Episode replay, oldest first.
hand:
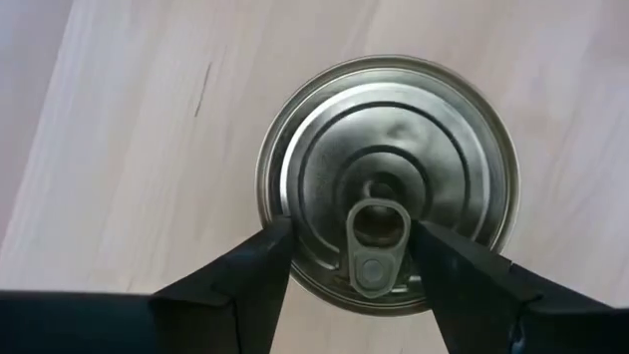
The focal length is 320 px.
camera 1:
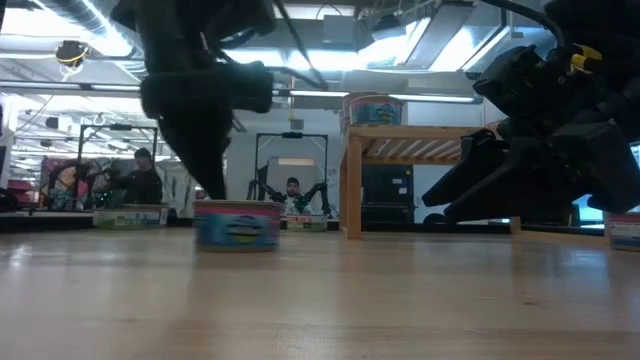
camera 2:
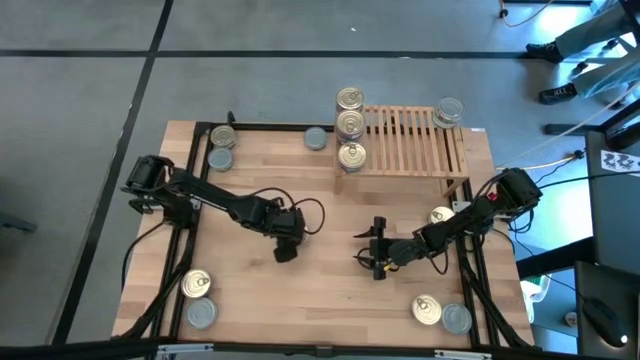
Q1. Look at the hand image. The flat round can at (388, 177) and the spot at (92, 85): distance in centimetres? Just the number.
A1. 13.0

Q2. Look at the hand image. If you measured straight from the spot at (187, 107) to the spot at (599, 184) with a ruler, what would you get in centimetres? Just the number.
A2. 17.0

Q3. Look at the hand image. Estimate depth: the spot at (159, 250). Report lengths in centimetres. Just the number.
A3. 14.0

